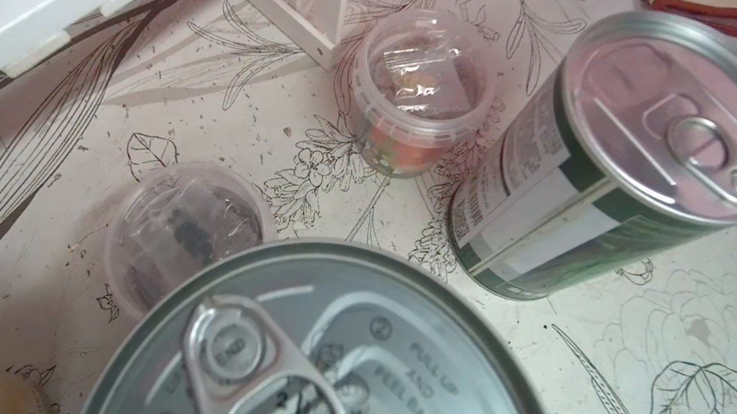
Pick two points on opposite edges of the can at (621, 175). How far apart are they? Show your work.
True size ≈ 7.1 cm
Opposite edges: (573, 43), (650, 254)
Apparent size = √((650 - 573)² + (254 - 43)²) = 225 px
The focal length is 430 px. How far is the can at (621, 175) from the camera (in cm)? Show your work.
Depth = focal length · true size / apparent size = 430 · 7.1 / 225 = 13.6 cm
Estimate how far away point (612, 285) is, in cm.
24.0
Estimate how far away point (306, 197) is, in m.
0.253
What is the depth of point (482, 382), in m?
0.070
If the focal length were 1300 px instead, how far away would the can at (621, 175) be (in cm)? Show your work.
Depth = focal length · true size / apparent size = 1300 · 7.1 / 225 = 41.0 cm
